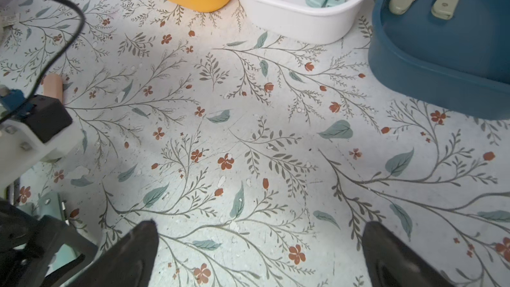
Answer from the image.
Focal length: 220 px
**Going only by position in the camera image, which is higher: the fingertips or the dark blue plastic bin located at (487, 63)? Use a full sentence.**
In the camera image, the dark blue plastic bin located at (487, 63) appears higher than the fingertips.

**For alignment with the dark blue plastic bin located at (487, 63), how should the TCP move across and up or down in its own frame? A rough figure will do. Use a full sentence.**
To line the gripper up with the dark blue plastic bin located at (487, 63) in its own frame, it should move 9 inches right and 1 inch up.

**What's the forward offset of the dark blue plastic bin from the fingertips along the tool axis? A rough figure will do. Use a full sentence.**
To be level with the dark blue plastic bin, the gripper must still advance 6 inches.

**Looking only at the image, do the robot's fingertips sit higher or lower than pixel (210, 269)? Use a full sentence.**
The robot's fingertips are higher in the image.

